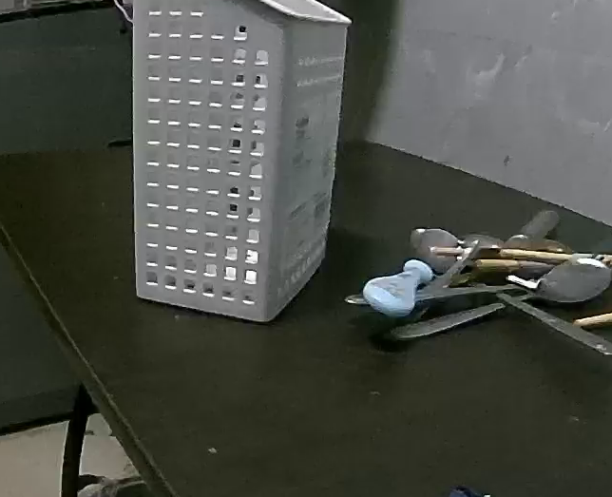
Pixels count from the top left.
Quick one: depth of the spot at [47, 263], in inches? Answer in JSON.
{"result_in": 15.1}
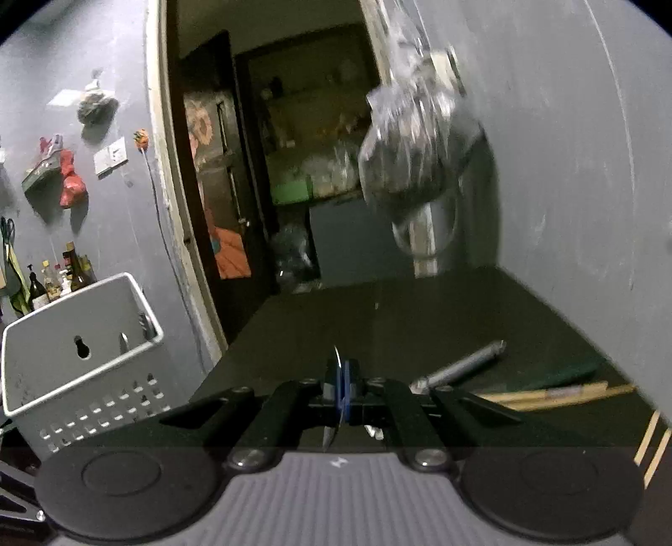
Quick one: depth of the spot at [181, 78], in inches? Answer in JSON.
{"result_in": 32.9}
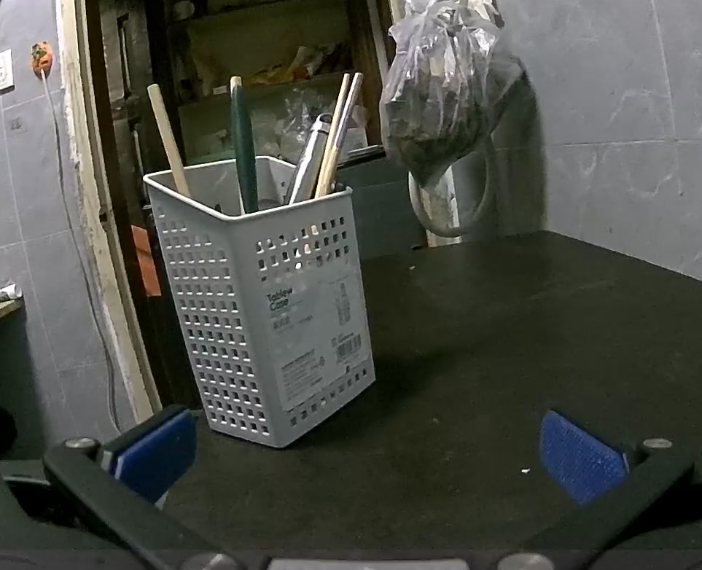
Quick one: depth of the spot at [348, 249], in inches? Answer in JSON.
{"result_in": 14.1}
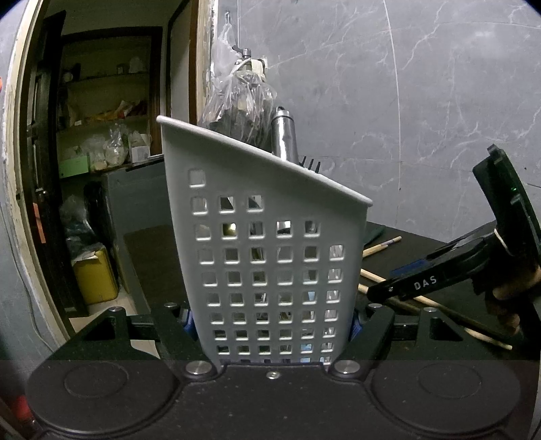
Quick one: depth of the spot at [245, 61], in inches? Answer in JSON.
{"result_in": 25.8}
